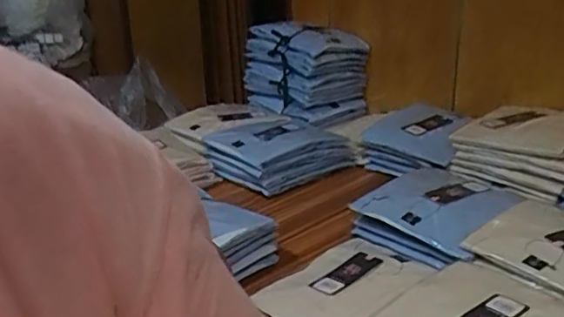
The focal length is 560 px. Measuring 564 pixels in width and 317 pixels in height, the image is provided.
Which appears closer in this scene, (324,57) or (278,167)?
(278,167)

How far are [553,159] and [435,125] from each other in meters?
0.269

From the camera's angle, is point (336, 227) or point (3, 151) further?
point (336, 227)

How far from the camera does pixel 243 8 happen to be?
8.496ft

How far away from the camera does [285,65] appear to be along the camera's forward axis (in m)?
1.454

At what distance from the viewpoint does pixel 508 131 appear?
1032mm

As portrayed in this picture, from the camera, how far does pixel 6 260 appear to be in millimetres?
162

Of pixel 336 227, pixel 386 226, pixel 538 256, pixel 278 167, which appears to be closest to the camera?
pixel 538 256

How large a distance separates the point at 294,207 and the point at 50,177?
3.001 feet

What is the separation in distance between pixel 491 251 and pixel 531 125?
0.350 metres

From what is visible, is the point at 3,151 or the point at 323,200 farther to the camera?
the point at 323,200

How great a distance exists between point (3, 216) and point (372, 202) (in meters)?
0.784

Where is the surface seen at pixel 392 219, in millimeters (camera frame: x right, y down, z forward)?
(172, 94, 880)

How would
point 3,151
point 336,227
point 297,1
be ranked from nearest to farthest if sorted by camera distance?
point 3,151 < point 336,227 < point 297,1

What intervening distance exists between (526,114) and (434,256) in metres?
0.413

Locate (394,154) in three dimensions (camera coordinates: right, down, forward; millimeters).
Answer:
(239, -8, 1199)

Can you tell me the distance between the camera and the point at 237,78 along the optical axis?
9.058 feet

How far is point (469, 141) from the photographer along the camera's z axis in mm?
1038

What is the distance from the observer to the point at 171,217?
0.229 m

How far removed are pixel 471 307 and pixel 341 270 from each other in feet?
0.661

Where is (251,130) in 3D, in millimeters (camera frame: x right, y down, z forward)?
(-71, -65, 1289)

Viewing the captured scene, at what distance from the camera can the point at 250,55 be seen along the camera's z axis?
155.3 cm

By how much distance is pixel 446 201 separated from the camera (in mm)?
922
